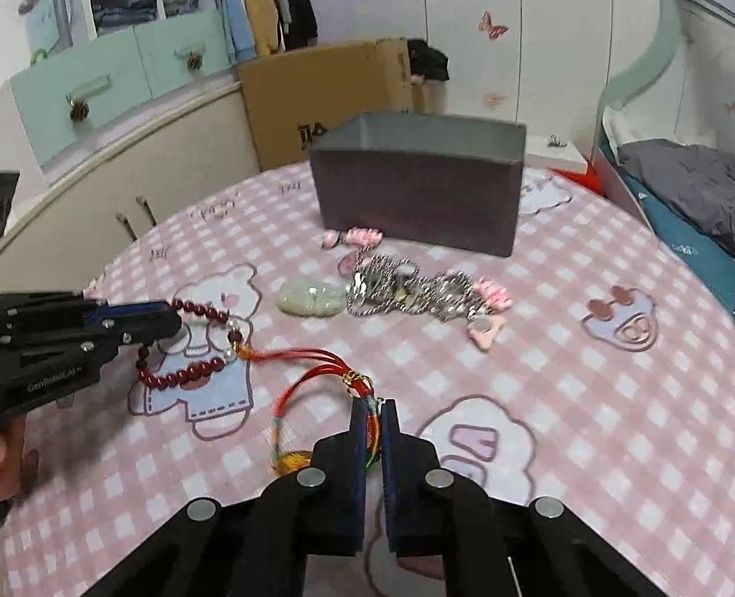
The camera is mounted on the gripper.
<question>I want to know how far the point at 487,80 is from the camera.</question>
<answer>Estimated at 49.4 in.</answer>
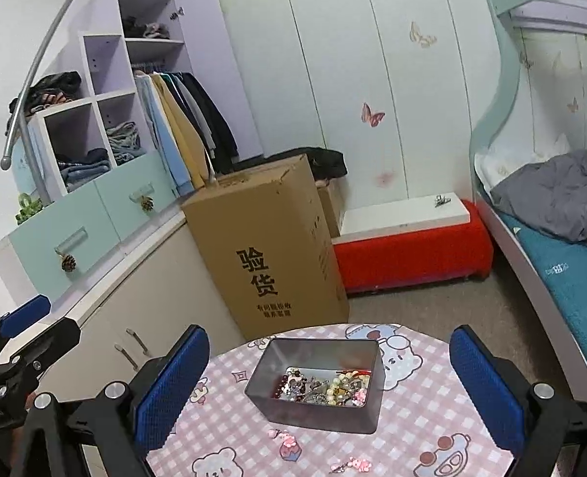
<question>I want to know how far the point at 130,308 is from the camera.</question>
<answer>Estimated at 32.6 in.</answer>
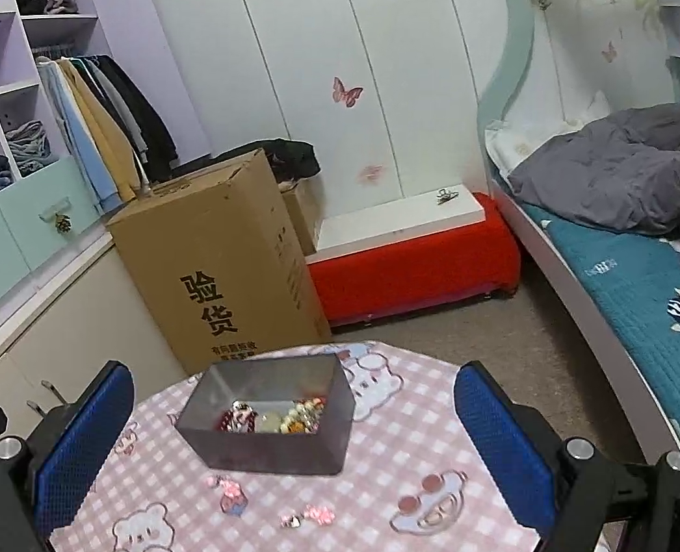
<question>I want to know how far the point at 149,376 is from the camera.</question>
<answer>Estimated at 44.0 in.</answer>
